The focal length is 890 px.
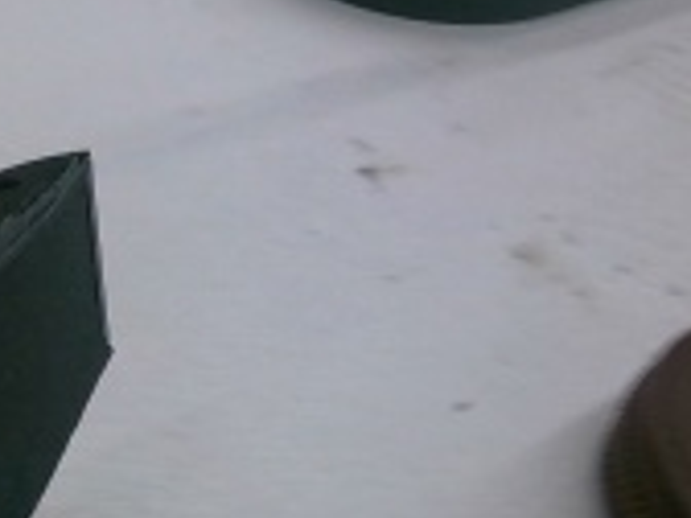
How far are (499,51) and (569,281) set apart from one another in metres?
0.124

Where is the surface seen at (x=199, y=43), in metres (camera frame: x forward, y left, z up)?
(0.299, 0.050, 0.074)

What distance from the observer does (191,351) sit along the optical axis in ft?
0.639

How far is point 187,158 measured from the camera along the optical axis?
24.7 cm

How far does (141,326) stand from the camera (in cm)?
19.8

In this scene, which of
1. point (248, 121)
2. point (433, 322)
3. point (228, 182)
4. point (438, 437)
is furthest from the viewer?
point (248, 121)

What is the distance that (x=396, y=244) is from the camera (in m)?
0.231

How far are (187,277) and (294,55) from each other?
4.62 inches

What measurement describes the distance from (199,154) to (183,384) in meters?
0.083

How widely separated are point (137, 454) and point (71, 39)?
167 millimetres

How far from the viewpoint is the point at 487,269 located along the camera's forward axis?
9.00 inches

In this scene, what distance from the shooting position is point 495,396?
197 mm

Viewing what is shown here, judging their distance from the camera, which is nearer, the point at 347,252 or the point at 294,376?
the point at 294,376

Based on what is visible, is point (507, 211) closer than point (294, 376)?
No

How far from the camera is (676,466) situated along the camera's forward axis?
0.163 m

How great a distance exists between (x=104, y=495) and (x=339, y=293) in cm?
7.3

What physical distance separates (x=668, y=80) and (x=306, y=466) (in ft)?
0.726

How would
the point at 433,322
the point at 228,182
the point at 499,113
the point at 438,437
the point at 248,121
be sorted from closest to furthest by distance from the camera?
the point at 438,437 → the point at 433,322 → the point at 228,182 → the point at 248,121 → the point at 499,113

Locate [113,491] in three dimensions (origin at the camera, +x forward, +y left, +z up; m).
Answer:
(0.167, 0.043, -0.043)

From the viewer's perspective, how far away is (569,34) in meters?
0.340

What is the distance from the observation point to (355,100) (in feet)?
0.926

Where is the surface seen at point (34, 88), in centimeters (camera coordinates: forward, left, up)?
(26.4, 9.3, 5.1)

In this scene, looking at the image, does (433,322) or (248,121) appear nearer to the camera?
(433,322)
